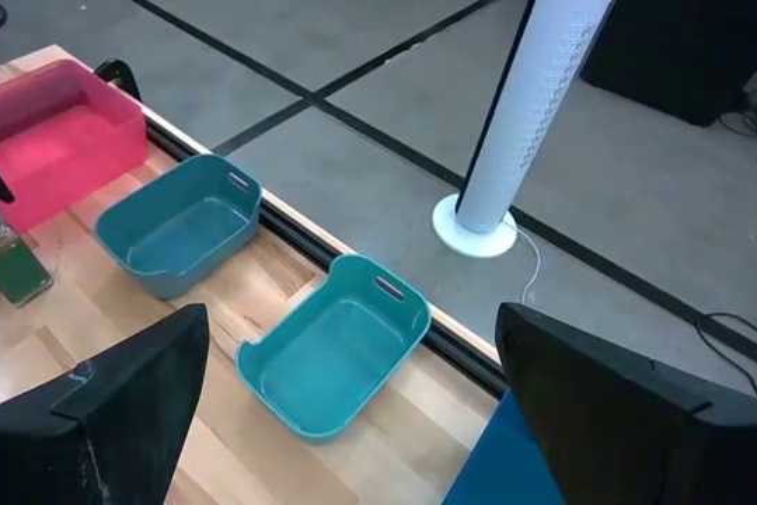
**What advance is still needed to bring the fingertips level with the green-lidded jar?**
That'd be 11.2in.

**In the tool frame, what is the left/right and up/down move toward the small teal plastic tray @ (317, 366)?**
About 0.5in to the left and 7.3in down.

**The green-lidded jar, left or right of the fingertips, and how much?**
Roughly 11.6in to the left.

**How far must the end effector move forward until its tips are level with the small teal plastic tray @ (317, 366)?**
About 9.9in along the axis.

